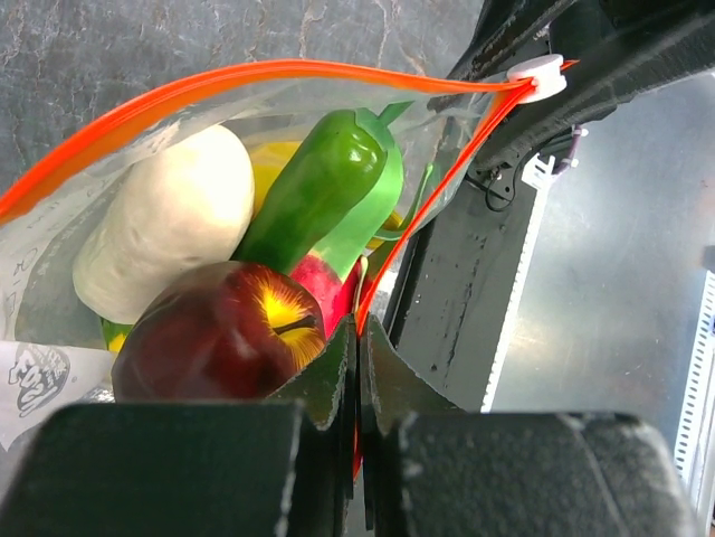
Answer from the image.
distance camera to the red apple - 13.7 centimeters
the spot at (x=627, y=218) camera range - 55.1 centimeters
